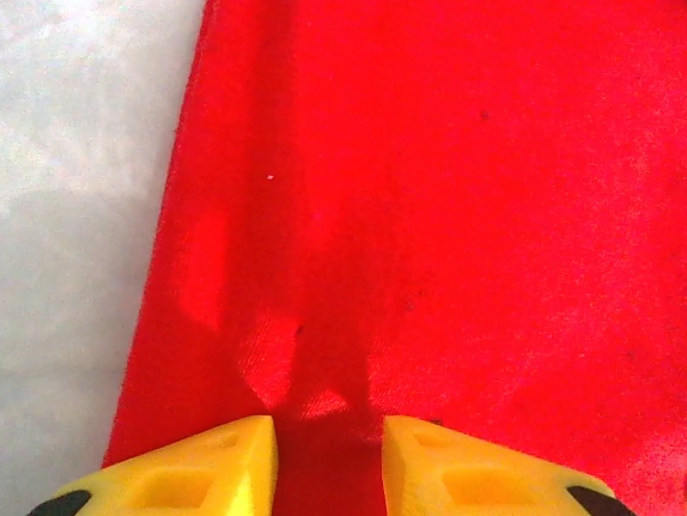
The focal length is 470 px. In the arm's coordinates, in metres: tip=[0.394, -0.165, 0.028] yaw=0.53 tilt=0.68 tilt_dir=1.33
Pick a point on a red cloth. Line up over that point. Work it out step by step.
Red cloth: at (437, 211)
Going straight down, the gripper lands at: (317, 436)
Error right in the image ~ 0.031 m
Error up in the image ~ 0.048 m
Image right, in the arm's axes = (cos(yaw), sin(yaw)) = (cos(0.53), sin(0.53)) = (0.863, 0.506)
Image up, in the arm's axes = (-sin(yaw), cos(yaw)) = (-0.506, 0.863)
Move = error right * image right + error up * image up = 0.031 * (0.863, 0.506) + 0.048 * (-0.506, 0.863) = (0.002, 0.057) m
Target = tip + move = (0.394, -0.165) + (0.002, 0.057) = (0.396, -0.108) m
Distance to move = sqrt(0.002**2 + 0.057**2) = 0.057 m
Lined up before moving (within 0.02 m)? 0.057 >= 0.02, so no
